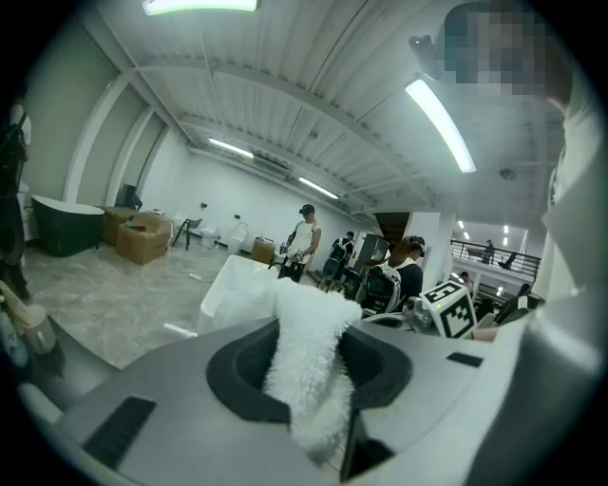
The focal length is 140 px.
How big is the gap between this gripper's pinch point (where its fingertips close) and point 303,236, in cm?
194.1

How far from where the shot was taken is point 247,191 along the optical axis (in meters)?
3.965

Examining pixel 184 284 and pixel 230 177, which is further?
pixel 230 177

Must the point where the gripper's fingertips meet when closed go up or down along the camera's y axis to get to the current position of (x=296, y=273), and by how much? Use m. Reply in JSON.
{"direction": "down", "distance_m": 0.373}

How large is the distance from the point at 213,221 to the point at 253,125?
279.9cm

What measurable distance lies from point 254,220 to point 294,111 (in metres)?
3.097

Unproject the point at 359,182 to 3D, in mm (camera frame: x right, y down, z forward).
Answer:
(1312, -1564, 3312)

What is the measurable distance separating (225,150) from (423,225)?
5626mm

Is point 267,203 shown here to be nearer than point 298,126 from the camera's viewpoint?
No

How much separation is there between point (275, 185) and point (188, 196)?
8.741ft

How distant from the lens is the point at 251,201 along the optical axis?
405.1cm

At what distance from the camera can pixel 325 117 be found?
1.506 metres

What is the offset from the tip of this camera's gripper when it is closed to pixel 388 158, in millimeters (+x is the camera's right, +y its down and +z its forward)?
(1247, -1407, 1746)

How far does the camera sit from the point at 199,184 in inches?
136.16

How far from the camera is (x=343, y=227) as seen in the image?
5172mm

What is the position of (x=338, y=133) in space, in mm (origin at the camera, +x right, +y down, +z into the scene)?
(514, -1824, 1966)

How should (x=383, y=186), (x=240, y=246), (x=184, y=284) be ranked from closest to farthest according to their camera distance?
(x=184, y=284)
(x=383, y=186)
(x=240, y=246)

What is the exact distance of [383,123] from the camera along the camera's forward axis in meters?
1.437

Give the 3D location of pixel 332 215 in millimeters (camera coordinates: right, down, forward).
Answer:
(882, -1031, 4971)

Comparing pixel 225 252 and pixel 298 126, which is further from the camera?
pixel 225 252

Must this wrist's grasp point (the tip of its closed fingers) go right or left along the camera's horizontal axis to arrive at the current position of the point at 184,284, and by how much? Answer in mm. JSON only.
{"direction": "left", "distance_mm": 1721}

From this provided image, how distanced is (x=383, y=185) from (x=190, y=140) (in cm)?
534.1

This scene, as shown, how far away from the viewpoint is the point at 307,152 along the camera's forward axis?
9.230ft

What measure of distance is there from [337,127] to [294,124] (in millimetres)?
755

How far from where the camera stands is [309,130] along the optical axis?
2.103 m

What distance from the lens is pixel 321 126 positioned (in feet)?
6.349

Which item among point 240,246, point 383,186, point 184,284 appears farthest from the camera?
point 240,246
